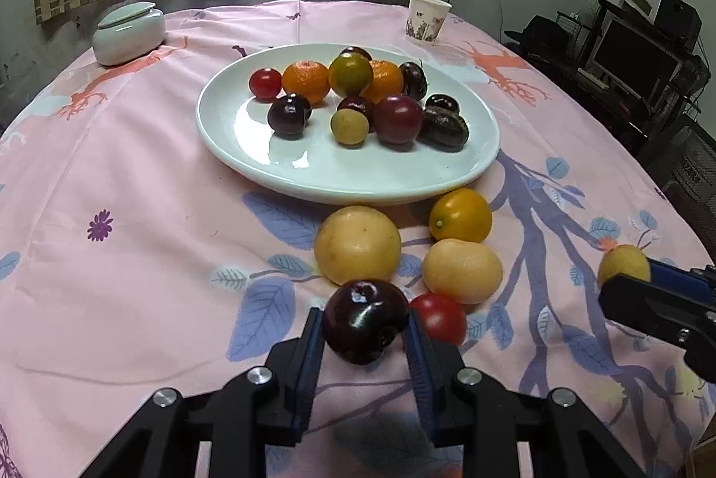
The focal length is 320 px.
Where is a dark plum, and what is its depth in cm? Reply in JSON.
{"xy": [364, 316], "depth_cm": 10.9}
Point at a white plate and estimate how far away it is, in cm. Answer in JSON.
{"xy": [312, 167], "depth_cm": 22.1}
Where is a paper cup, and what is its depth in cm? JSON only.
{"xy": [428, 12], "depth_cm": 41.7}
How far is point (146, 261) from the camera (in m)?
0.160
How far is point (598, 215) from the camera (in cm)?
24.1
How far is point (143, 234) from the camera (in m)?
0.172
